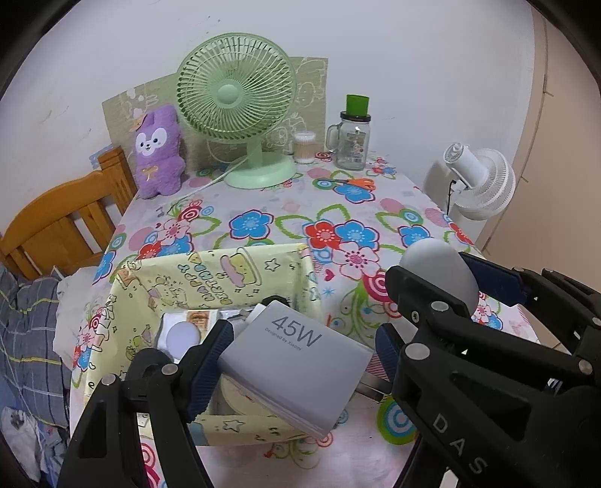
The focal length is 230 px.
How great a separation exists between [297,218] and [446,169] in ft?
2.491

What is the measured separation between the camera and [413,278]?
9.6 cm

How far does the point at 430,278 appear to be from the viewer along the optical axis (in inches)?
4.13

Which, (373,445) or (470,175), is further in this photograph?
(470,175)

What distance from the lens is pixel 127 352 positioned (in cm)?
16.0

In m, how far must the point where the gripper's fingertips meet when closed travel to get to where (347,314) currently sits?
0.147

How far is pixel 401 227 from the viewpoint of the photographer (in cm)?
37.4

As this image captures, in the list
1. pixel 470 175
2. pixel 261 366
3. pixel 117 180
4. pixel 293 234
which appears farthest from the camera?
pixel 470 175

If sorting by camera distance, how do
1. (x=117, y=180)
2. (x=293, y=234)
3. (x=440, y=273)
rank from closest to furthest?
(x=440, y=273), (x=293, y=234), (x=117, y=180)

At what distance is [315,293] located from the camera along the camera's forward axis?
0.555 ft

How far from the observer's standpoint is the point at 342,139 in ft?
1.566

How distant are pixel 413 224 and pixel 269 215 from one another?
0.260 metres

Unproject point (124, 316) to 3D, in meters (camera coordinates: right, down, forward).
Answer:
(-0.174, 0.053, 0.172)

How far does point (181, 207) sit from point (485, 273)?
1.626ft

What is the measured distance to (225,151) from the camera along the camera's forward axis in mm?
539

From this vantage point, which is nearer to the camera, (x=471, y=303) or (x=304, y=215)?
(x=471, y=303)

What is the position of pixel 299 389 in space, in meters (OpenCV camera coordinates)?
(-0.001, 0.049, 0.081)

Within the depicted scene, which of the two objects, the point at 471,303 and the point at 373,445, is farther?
the point at 373,445

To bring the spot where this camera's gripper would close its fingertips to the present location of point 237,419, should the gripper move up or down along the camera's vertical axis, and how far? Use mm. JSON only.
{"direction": "down", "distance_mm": 62}

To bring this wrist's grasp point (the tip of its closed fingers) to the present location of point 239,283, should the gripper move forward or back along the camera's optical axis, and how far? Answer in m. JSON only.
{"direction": "forward", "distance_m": 0.090}

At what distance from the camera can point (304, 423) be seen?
2.94 inches

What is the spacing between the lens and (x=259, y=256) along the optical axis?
0.665ft

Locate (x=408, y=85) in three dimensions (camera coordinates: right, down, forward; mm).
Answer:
(318, -531, 487)

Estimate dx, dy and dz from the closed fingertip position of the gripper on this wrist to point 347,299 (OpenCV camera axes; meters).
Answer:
(0.055, 0.011, 0.148)

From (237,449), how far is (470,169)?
0.861 m

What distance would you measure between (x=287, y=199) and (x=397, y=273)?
1.154ft

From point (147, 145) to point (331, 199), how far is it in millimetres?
432
